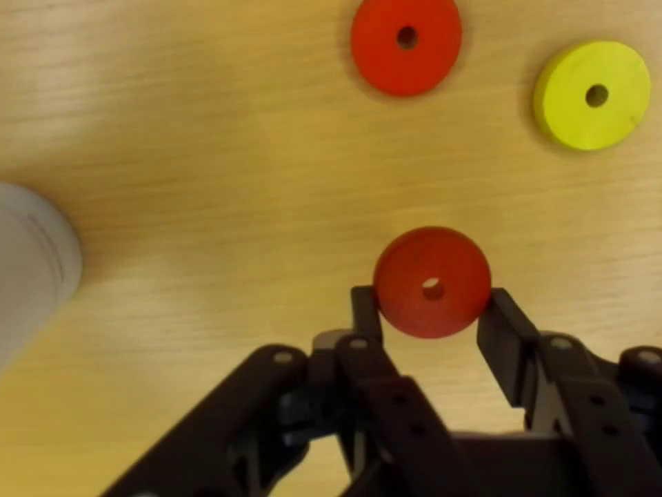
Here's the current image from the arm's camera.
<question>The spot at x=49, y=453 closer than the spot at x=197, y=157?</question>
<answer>no</answer>
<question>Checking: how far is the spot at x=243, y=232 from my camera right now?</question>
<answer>Around 20.7 cm.</answer>
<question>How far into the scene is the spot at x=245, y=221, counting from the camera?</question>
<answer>It's 20.5 cm away.</answer>
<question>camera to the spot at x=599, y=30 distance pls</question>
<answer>Maybe 17.0 cm.</answer>
